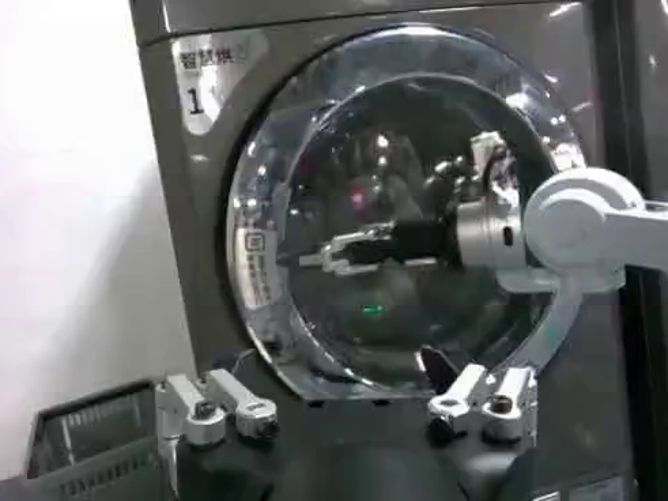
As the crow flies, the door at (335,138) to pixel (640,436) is 74 centimetres.
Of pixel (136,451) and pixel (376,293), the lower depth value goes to pixel (376,293).
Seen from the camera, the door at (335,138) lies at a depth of 61 centimetres.
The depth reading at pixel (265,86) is 58 centimetres.
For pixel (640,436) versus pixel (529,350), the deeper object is pixel (640,436).
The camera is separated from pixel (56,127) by 124 centimetres.
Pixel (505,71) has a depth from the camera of 62 centimetres.
